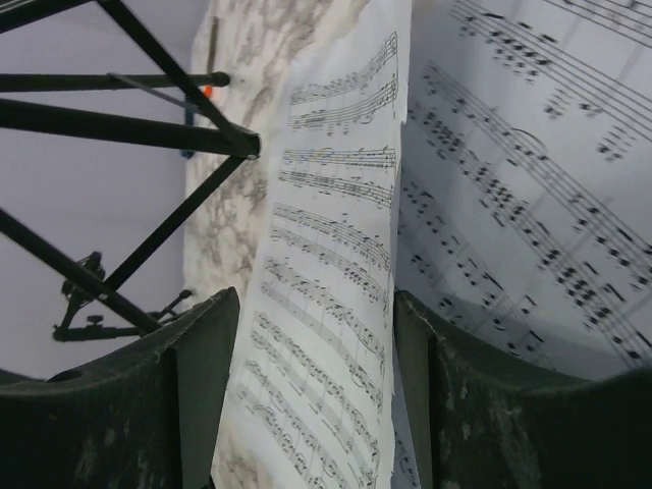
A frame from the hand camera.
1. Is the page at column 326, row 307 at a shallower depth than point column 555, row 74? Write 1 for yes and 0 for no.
0
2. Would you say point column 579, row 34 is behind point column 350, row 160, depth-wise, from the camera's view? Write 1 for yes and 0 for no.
0
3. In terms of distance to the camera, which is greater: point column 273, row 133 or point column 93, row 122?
point column 273, row 133
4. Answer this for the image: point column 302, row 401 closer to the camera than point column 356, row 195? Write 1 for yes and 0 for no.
0
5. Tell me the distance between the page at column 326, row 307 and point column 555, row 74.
161mm
